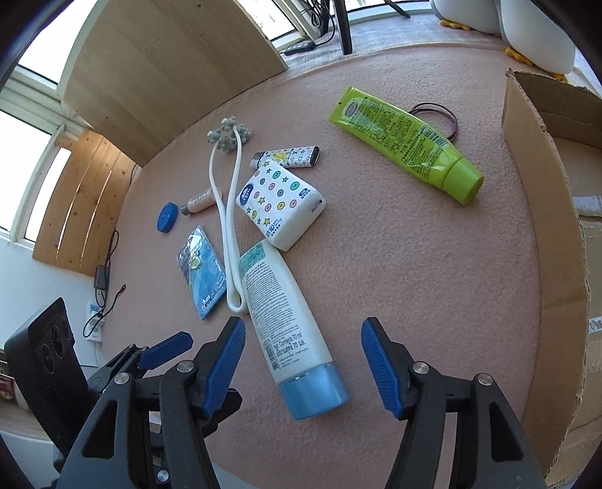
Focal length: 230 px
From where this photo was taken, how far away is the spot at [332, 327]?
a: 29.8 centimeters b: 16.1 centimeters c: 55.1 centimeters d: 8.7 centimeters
b: 16.1 centimeters
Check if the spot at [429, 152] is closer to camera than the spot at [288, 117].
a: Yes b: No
a: Yes
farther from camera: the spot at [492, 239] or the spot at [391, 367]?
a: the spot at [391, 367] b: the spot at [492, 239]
b: the spot at [492, 239]
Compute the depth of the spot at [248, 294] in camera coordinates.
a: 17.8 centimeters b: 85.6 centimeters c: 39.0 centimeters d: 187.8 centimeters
a: 17.8 centimeters
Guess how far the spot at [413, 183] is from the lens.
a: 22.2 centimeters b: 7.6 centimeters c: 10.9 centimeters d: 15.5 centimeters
d: 15.5 centimeters
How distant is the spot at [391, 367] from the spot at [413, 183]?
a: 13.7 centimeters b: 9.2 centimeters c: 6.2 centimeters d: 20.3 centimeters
a: 13.7 centimeters
